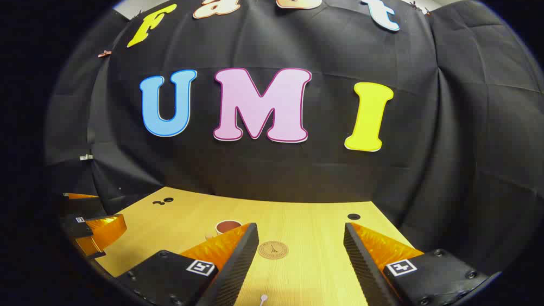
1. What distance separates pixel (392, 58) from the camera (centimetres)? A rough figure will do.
48 centimetres
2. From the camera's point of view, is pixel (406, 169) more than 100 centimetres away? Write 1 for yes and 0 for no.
0
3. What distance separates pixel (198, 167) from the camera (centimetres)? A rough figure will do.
72 centimetres
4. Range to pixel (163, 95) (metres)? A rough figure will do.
0.60 metres
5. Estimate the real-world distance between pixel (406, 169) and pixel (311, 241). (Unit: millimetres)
550 millimetres
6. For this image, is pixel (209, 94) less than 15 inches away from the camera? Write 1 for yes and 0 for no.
0
